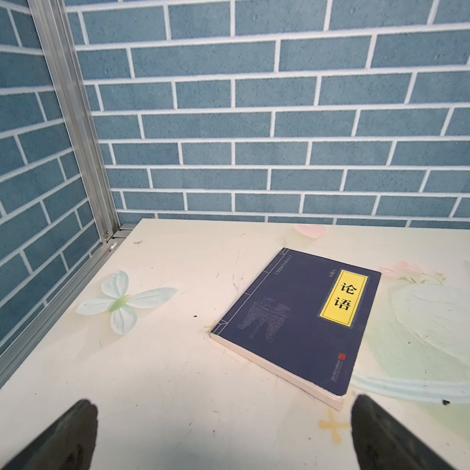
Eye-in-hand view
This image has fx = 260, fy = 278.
distance camera the dark blue book
Tell me briefly.
Roughly 26.8 cm from the viewpoint.
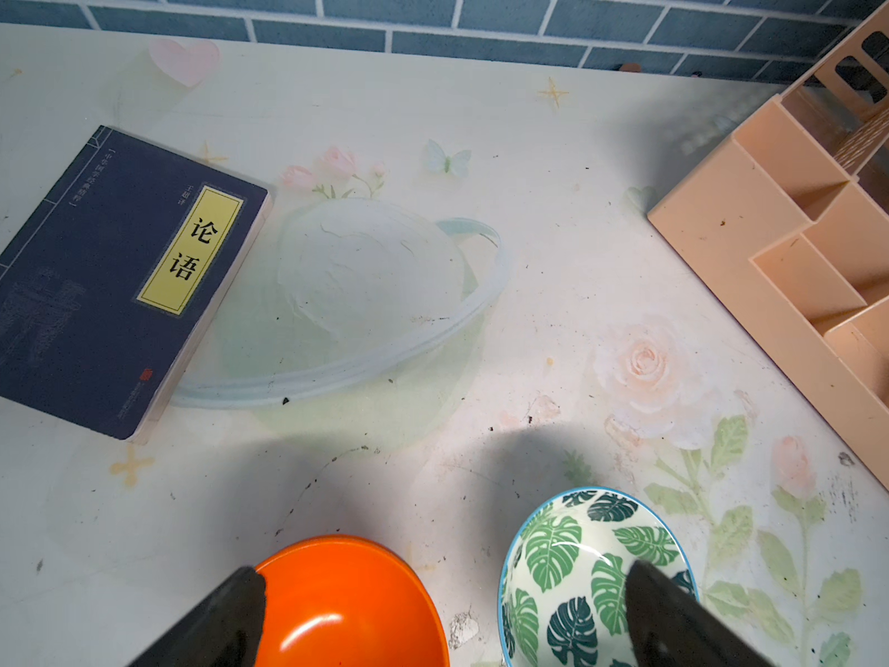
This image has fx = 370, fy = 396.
distance camera the glossy orange bowl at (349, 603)
Tell me briefly.
Roughly 21.0 cm from the viewpoint.
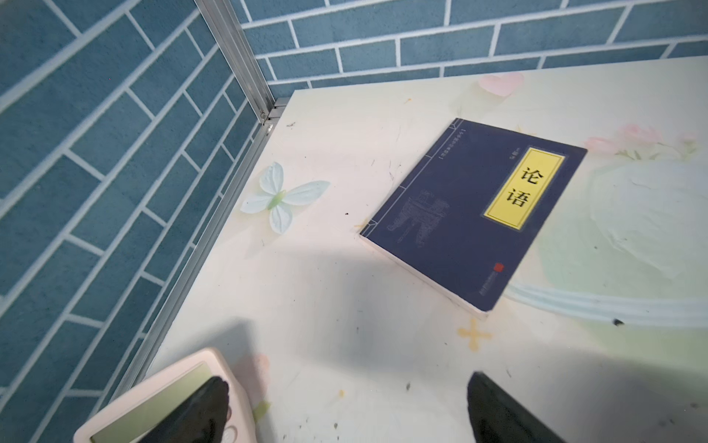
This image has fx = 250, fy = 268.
distance camera the dark blue book
Tell me briefly.
Roughly 22.7 cm from the viewpoint.
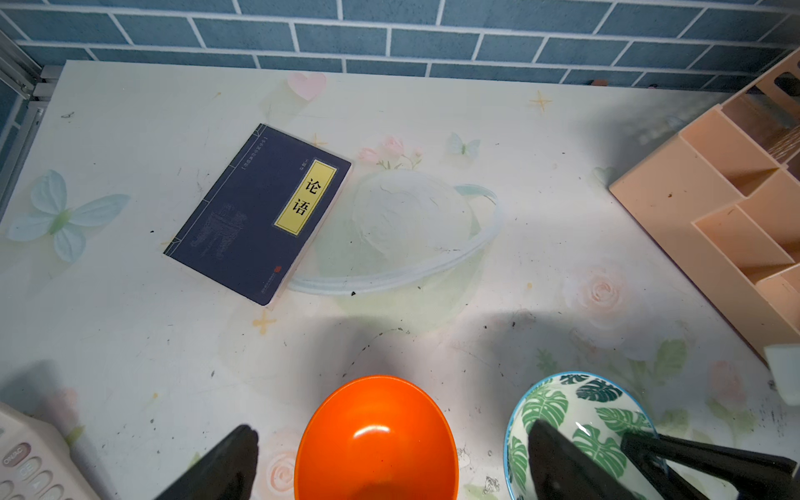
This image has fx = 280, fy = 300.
distance camera the peach file organiser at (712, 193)
Tell me briefly.
Roughly 27.5 cm from the viewpoint.
